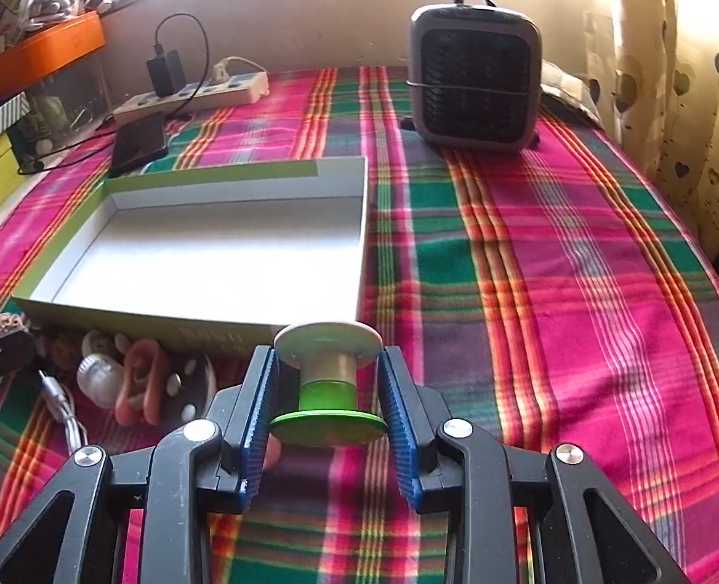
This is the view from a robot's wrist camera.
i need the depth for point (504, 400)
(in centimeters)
Close to 17.1 cm.

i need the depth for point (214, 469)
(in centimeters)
Close to 6.9 cm.

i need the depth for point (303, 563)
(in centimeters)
Close to 12.6 cm.

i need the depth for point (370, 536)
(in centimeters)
Close to 13.4 cm.

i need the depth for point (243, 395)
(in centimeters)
Close to 8.9 cm.

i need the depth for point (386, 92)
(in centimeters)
Close to 44.4 cm.

